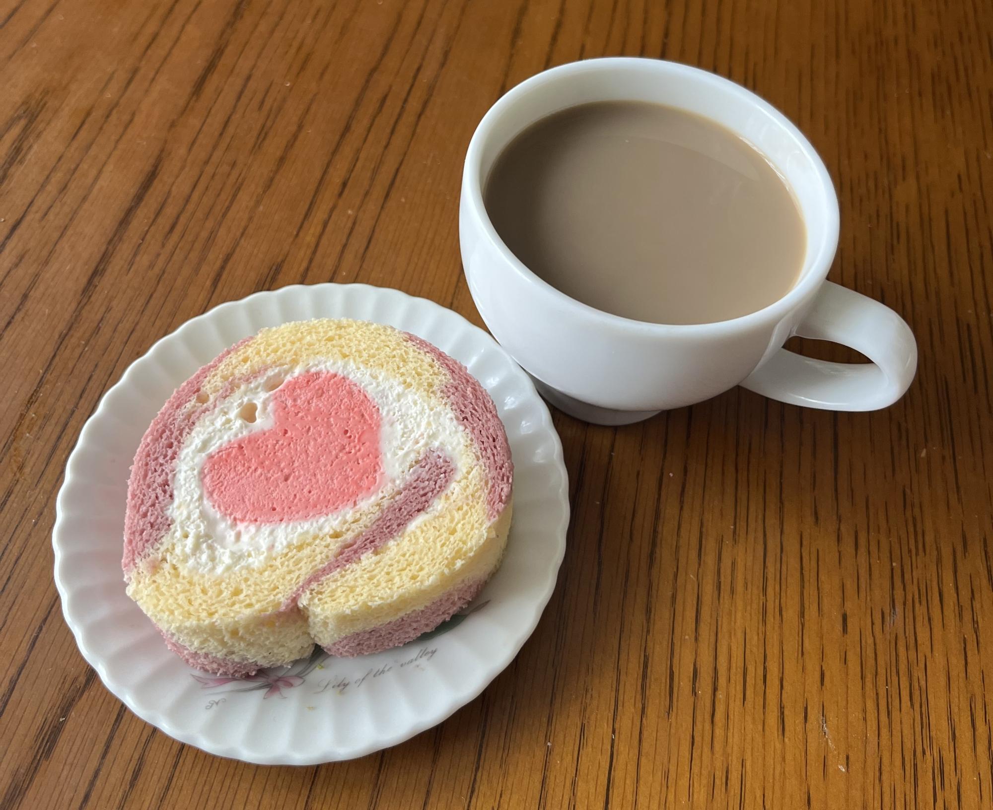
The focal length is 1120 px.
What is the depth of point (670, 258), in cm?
31.0
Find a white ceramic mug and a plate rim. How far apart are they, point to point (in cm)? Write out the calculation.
White ceramic mug: pixel (681, 352), depth ≈ 28.3 cm
Plate rim: pixel (325, 750), depth ≈ 28.3 cm
Difference across the image ≈ 13.4 cm
Depth difference = 28.3 - 28.3 = 0.0 cm
Total distance = √(difference across the image² + depth difference²) = √(13.4² + 0.0²) = 13.4 cm
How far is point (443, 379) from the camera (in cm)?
32.4
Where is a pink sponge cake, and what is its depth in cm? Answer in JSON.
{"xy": [317, 496], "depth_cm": 30.6}
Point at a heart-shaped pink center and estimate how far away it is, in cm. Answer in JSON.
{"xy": [300, 454], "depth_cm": 31.3}
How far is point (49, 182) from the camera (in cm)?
38.3
